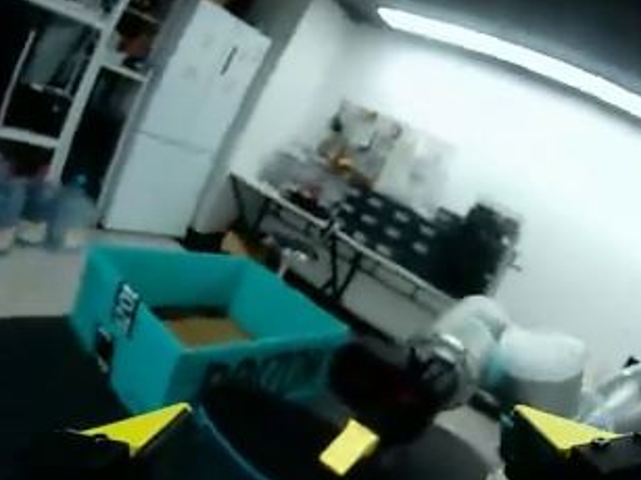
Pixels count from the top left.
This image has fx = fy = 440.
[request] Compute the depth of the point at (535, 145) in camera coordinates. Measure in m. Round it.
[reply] 2.9
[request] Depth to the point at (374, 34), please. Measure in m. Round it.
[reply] 3.9
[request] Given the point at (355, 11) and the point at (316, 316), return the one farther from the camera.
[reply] point at (355, 11)
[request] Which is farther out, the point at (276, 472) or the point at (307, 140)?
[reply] point at (307, 140)
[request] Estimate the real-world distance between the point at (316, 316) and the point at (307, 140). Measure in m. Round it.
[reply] 3.4
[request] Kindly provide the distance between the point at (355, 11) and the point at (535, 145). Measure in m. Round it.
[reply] 2.1
